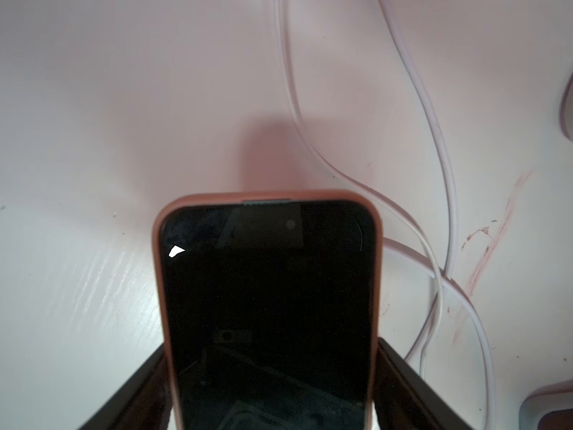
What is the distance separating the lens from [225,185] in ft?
0.444

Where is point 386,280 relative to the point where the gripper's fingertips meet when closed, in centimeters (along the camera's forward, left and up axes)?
(5.8, -6.7, 1.2)

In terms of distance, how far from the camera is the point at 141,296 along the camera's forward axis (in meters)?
0.136

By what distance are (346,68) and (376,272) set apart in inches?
4.32

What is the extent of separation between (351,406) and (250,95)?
139 millimetres

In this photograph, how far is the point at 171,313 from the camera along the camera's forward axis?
0.077m

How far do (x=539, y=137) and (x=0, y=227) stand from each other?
316 millimetres

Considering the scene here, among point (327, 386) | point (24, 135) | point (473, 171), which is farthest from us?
point (473, 171)

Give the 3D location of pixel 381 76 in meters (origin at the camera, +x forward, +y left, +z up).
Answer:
(0.140, -0.053, 0.074)

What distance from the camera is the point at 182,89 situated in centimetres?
12.7

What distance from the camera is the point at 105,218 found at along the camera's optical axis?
12.9 cm

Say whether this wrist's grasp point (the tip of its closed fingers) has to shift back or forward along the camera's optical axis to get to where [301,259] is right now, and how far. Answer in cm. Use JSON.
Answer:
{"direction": "back", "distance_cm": 1.7}

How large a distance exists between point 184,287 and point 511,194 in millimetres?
194

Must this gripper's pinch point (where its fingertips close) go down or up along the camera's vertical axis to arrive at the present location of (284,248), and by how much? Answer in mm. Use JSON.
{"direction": "up", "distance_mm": 40}

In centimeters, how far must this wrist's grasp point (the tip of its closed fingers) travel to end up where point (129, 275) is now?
9.5

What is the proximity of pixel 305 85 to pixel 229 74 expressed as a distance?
0.042 m

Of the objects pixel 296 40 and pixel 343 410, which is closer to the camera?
pixel 343 410

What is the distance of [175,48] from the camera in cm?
12.4

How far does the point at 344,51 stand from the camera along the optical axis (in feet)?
0.445

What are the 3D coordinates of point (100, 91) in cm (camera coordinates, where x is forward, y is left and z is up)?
(12.2, 9.9, 6.1)

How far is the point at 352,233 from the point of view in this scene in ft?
0.257

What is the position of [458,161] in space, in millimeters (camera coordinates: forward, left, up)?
(151, -103, 30)

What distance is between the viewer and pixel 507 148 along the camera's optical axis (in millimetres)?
154

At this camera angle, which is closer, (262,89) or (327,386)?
(327,386)

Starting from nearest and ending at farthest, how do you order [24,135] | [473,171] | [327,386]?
[327,386]
[24,135]
[473,171]

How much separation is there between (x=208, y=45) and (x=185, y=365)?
5.55 inches

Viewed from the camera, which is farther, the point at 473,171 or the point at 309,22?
the point at 473,171
